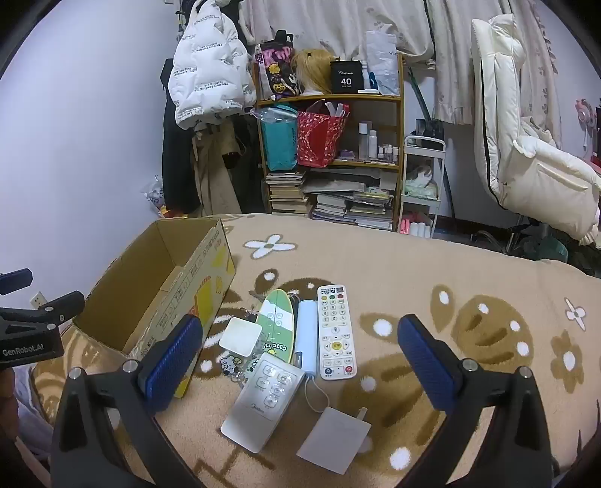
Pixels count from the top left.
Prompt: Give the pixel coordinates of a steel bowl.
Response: can't see any steel bowl

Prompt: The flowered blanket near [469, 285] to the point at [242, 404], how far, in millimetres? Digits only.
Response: 381

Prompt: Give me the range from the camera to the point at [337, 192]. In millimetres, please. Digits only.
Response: 1101

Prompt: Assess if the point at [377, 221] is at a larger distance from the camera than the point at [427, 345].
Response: yes

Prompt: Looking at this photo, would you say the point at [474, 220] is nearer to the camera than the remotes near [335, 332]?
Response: no

